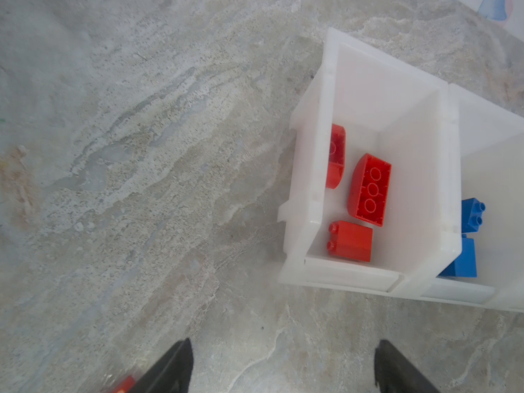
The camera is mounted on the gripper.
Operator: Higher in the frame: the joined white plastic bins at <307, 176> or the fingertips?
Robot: the joined white plastic bins at <307, 176>
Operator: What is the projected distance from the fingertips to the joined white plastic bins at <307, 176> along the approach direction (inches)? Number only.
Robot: 4.0
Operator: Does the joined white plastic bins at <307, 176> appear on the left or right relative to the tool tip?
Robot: right
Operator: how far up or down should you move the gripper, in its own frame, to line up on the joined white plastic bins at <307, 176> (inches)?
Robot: up: 1.4
